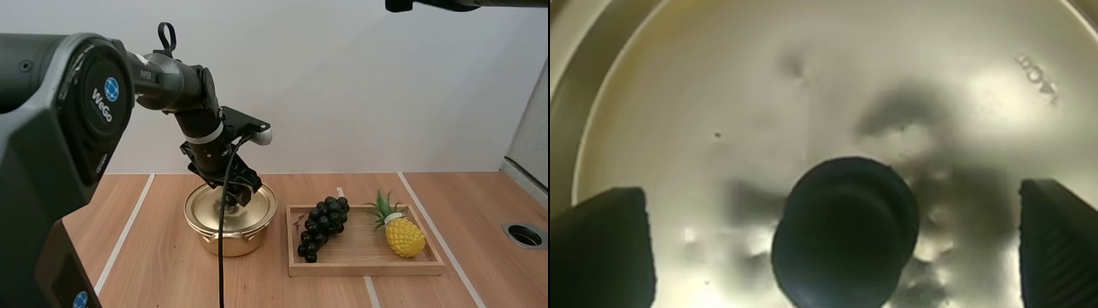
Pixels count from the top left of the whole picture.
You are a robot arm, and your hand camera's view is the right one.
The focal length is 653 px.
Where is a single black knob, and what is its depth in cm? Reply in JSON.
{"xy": [844, 236], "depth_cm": 11.3}
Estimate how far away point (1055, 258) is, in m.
0.101
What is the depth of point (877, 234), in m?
0.113
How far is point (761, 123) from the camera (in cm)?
14.4
